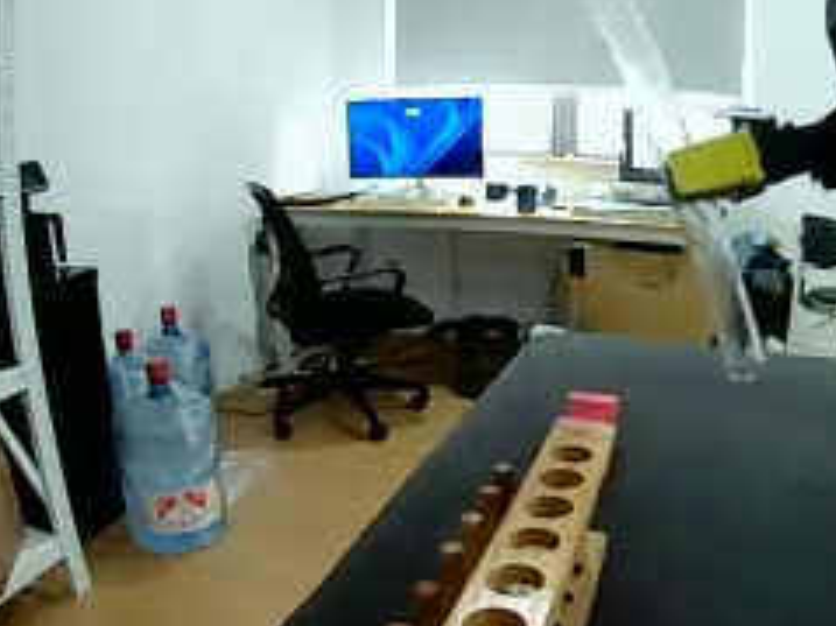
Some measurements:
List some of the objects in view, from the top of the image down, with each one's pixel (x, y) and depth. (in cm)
1. computer monitor: [390, 138], 295.1 cm
2. cardboard box: [610, 288], 199.5 cm
3. black office chair: [344, 316], 230.3 cm
4. large blue water bottle: [187, 354], 221.5 cm
5. large blue water bottle: [169, 452], 168.7 cm

